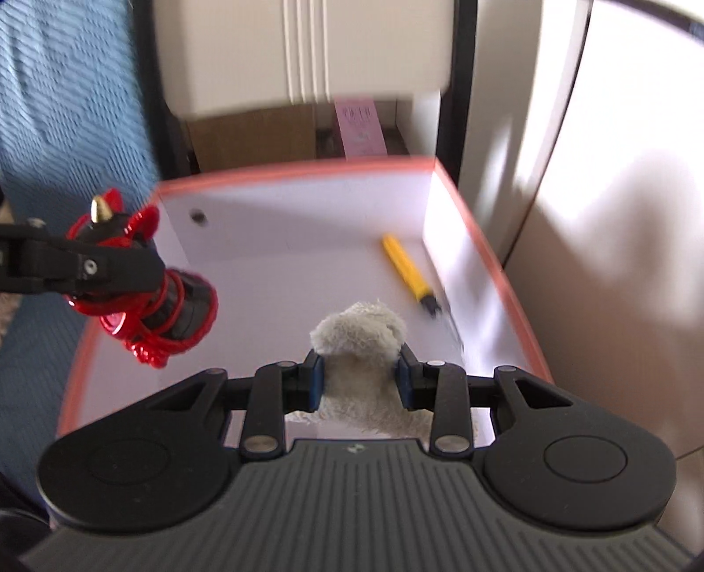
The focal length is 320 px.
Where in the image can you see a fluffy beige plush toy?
(359,334)

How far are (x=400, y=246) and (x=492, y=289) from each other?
0.563 ft

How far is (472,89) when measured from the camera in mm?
322

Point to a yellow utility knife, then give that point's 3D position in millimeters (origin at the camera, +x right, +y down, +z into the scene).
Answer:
(406, 268), at (59, 0, 363)

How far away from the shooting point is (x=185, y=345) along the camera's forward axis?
0.15 meters

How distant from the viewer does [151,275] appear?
12.3cm

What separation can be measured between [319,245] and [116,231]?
0.920 feet

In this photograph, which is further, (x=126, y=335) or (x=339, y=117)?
(x=339, y=117)

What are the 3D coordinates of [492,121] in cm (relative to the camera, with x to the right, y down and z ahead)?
(22.9, -24.6, 46.5)

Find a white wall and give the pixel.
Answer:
(616, 219)

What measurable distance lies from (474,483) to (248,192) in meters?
0.34

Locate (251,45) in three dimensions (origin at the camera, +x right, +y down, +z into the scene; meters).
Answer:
(-0.101, -0.217, 0.246)

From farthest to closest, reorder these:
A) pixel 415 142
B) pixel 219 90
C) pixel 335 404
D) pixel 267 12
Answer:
pixel 415 142, pixel 219 90, pixel 267 12, pixel 335 404

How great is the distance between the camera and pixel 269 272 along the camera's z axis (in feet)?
1.24

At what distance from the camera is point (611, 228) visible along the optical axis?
0.841ft

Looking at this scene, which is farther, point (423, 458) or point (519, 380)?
point (519, 380)

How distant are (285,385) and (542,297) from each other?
0.41m

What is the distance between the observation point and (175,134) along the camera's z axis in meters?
0.29

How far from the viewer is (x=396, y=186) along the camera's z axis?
0.34m

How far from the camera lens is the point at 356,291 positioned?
358 mm
